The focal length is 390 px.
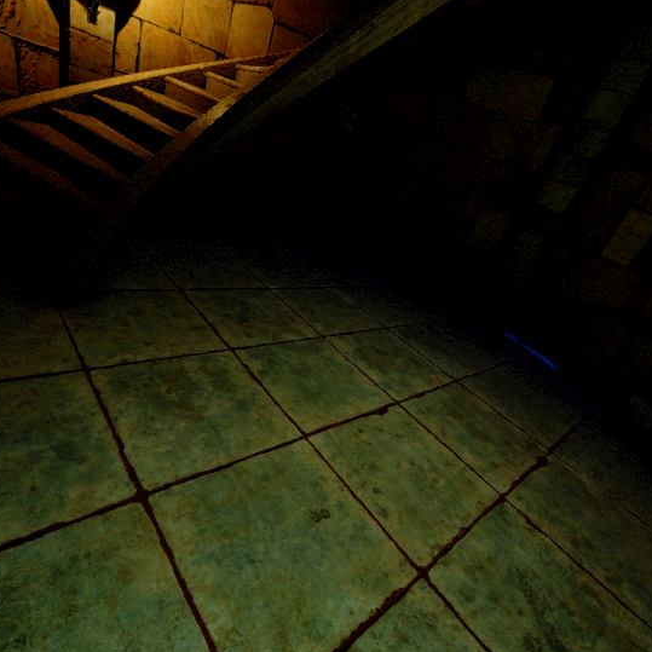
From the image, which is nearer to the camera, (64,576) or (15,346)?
(64,576)

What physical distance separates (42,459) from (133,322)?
1506 mm

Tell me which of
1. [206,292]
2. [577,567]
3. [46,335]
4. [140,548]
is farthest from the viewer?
[206,292]

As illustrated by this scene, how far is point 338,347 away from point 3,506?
291 cm

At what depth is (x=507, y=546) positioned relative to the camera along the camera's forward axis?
8.19 ft

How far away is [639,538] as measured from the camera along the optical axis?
2979mm

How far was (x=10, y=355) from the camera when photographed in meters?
2.58

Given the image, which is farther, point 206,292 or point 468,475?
point 206,292

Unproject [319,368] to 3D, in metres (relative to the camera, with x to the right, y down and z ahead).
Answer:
(-0.06, 0.41, 3.65)

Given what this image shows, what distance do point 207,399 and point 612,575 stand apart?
3.05 metres

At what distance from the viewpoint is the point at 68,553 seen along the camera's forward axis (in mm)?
1685

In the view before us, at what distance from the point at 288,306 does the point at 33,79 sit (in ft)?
12.9

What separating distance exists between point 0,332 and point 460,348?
4774mm

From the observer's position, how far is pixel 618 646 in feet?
6.96

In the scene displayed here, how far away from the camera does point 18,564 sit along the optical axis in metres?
1.60

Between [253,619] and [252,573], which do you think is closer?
[253,619]

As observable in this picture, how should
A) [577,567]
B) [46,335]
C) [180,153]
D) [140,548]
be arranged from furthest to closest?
[180,153], [46,335], [577,567], [140,548]

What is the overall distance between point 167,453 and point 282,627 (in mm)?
1128

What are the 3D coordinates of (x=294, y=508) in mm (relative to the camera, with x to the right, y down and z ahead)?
(-184, 1076, 2239)

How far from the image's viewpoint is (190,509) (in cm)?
203

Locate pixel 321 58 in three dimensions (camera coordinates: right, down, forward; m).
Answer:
(-0.04, -2.51, 3.73)

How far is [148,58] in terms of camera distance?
525cm

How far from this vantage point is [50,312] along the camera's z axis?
3.09 m
